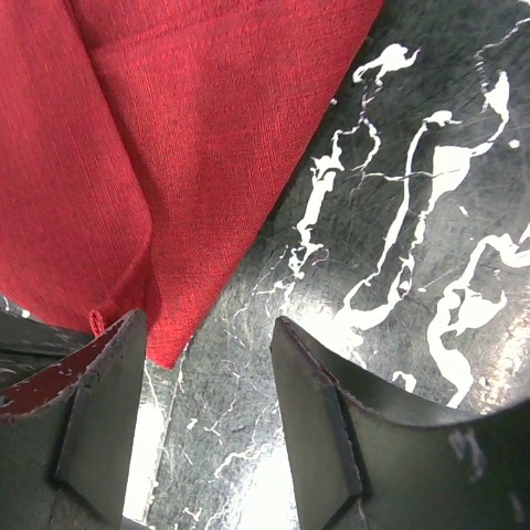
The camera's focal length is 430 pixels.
Prompt: Give the straight-line distance between the cloth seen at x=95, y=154 and the tool tip.
Response: 10.1 cm

